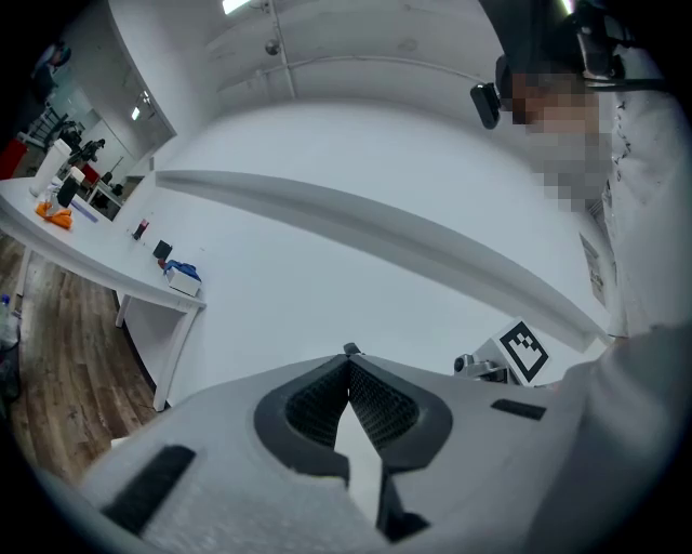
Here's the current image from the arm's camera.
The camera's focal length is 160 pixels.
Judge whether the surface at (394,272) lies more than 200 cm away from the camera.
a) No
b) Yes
a
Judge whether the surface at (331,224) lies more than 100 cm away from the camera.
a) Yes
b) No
b
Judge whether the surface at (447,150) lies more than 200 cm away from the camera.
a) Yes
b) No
b
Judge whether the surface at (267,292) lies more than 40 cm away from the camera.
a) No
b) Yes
b
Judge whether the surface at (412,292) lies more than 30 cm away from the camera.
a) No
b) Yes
b
